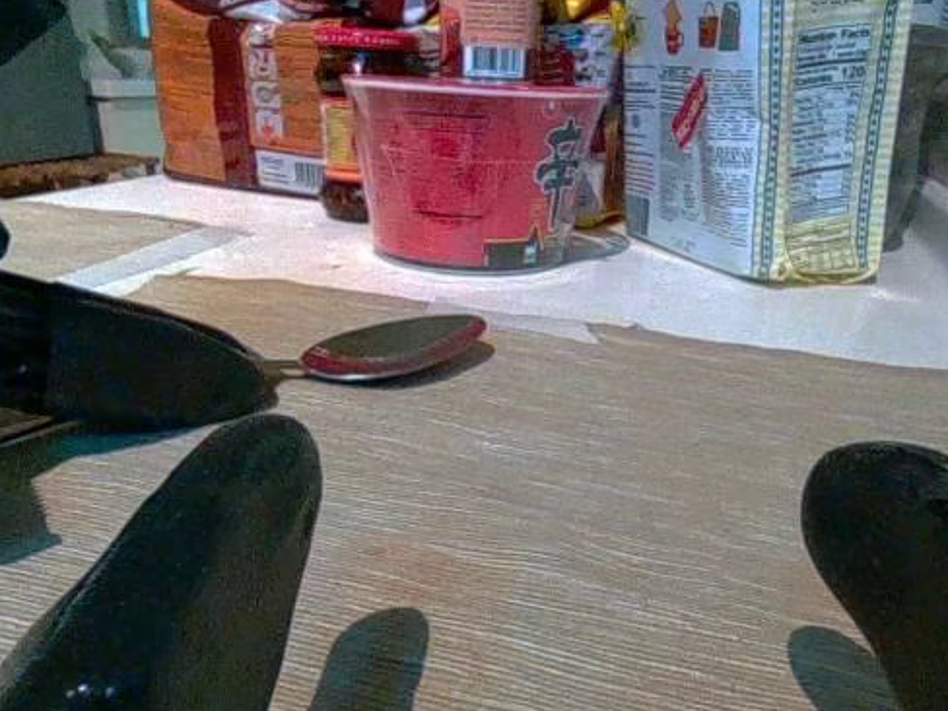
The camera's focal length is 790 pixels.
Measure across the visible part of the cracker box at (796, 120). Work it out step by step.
Actual size: about 14.2 cm
Edge pixels: (626, 120), (898, 120)
Size in the image = 898 - 626 = 272 px
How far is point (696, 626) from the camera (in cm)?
14.1
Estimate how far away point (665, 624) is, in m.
0.14
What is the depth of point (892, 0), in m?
0.34
